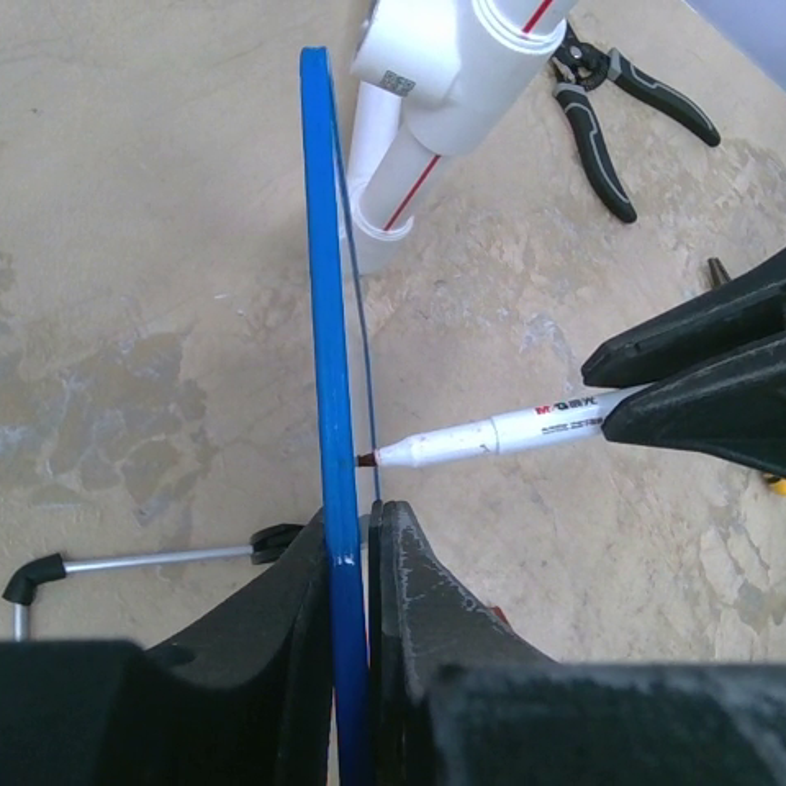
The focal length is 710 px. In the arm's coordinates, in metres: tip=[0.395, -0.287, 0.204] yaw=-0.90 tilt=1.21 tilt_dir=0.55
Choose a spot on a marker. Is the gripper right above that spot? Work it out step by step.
Marker: at (565, 421)
Spot straight below the gripper: (256, 590)
Error right in the picture: about 0.047 m
Error up in the picture: about 0.024 m
Picture right, in the arm's axes = (cos(yaw), sin(yaw)) = (cos(-0.90), sin(-0.90)) = (0.622, -0.783)
Picture up, in the arm's axes = (-sin(yaw), cos(yaw)) = (0.783, 0.622)
Move = error right * picture right + error up * picture up = 0.047 * (0.622, -0.783) + 0.024 * (0.783, 0.622) = (0.048, -0.022) m
New position = tip + move = (0.395, -0.287) + (0.048, -0.022) = (0.443, -0.309) m
Length of the move = sqrt(0.048^2 + (-0.022)^2) = 0.053 m
Lined up (within 0.02 m)? 0.053 >= 0.02, so no
